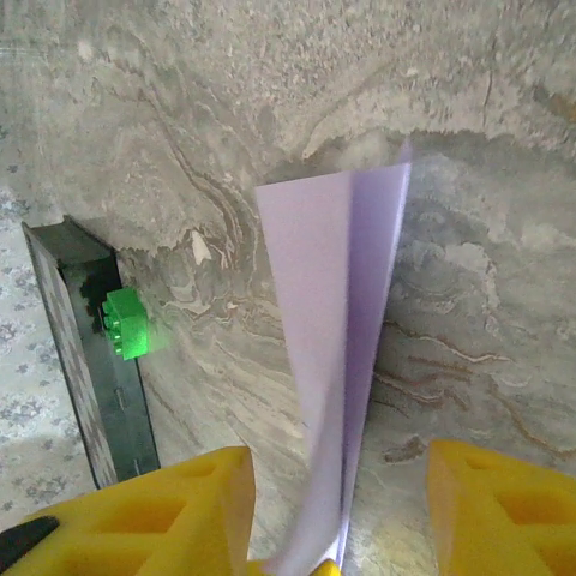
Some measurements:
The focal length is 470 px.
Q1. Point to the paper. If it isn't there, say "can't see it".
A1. 334,288

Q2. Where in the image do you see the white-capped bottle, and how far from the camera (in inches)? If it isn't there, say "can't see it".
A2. can't see it

